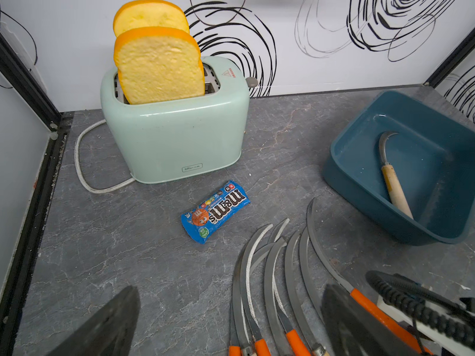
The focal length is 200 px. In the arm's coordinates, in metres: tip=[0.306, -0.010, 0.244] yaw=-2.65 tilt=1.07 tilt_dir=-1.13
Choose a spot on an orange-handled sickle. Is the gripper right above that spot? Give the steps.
Orange-handled sickle: pixel (296, 339)
Where the gripper would land: (215, 313)
Gap right in the image: about 0.113 m
Gap up in the image: about -0.030 m
Image right, in the arm's axes = (cos(yaw), sin(yaw)) = (cos(-2.65), sin(-2.65)) = (-0.882, -0.472)
Image up, in the arm's axes = (-sin(yaw), cos(yaw)) = (0.472, -0.882)
Move = gap right * image right + gap up * image up = 0.113 * (-0.882, -0.472) + (-0.030) * (0.472, -0.882) = (-0.114, -0.027) m
New position = tip + move = (0.306, -0.010) + (-0.114, -0.027) = (0.192, -0.037) m
Length of the move = sqrt((-0.114)^2 + (-0.027)^2) = 0.117 m
Lined up (within 0.02 m)? 0.117 >= 0.02, so no
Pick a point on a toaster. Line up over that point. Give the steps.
Toaster: pixel (179, 138)
Where the gripper would land: (215, 313)
Gap right in the image: about -0.067 m
Gap up in the image: about 0.209 m
Image right, in the arm's axes = (cos(yaw), sin(yaw)) = (cos(-2.65), sin(-2.65)) = (-0.882, -0.472)
Image up, in the arm's axes = (-sin(yaw), cos(yaw)) = (0.472, -0.882)
Move = gap right * image right + gap up * image up = -0.067 * (-0.882, -0.472) + 0.209 * (0.472, -0.882) = (0.158, -0.153) m
New position = tip + move = (0.306, -0.010) + (0.158, -0.153) = (0.464, -0.163) m
Length of the move = sqrt(0.158^2 + (-0.153)^2) = 0.220 m
Lined up to begin with (within 0.02 m)? 0.220 >= 0.02, so no
